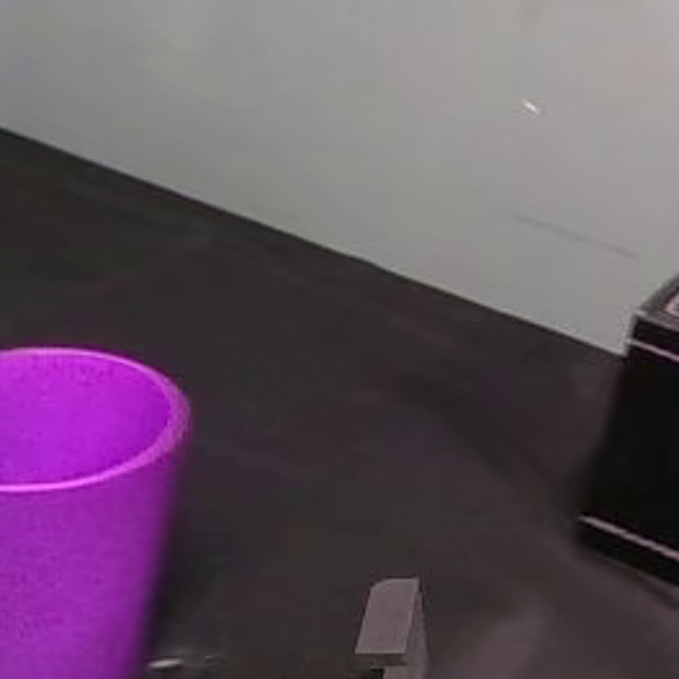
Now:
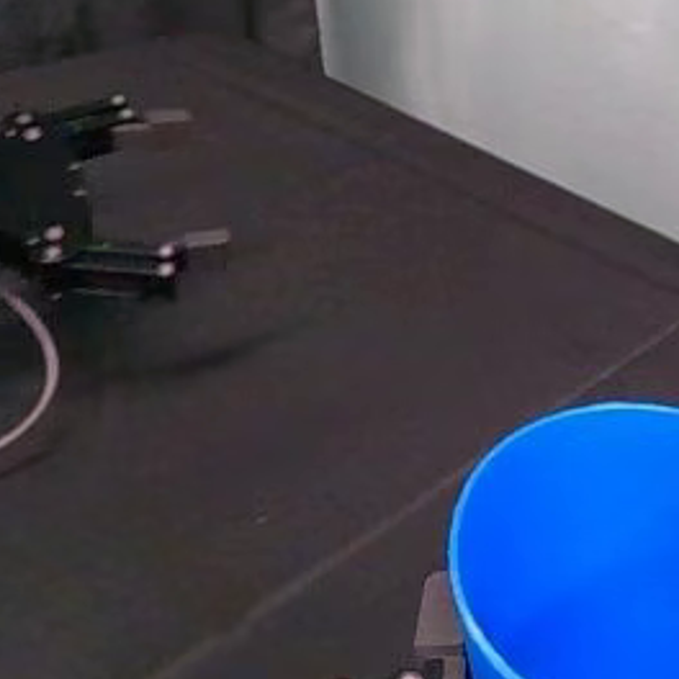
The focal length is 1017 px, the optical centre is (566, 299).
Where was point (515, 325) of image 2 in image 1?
out of view
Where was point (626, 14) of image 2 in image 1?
[162, 23]
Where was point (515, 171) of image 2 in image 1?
[13, 134]
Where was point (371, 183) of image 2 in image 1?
out of view
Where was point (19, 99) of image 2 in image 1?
out of view
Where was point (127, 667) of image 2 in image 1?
out of view
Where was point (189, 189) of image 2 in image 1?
out of view
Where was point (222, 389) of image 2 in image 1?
out of view
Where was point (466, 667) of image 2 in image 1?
on the gripper
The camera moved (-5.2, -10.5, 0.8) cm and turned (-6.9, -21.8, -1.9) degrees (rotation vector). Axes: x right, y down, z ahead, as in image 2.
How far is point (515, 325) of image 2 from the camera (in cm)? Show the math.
In image 1: out of view, so can't triangulate
Estimated depth ≈ 54.0 cm
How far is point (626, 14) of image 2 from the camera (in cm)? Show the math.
In image 1: (162, 23)
Lens distortion: small
Without the rotation = (162, 23) rotated by (6.9, 21.8, 1.9) degrees = (572, -96)
Disparity in y = -96 - 14 = -110 px
Pixels from centre = -96 - 299 = -395 px
Depth = (focal length * move down - pixels from centre * move ahead) / disparity = (1017 * (-10.5) - (-395) * 0.8) / (-110) = (-10678.5 - (-316)) / (-110) = -10362.5 / (-110) = 94.2 cm
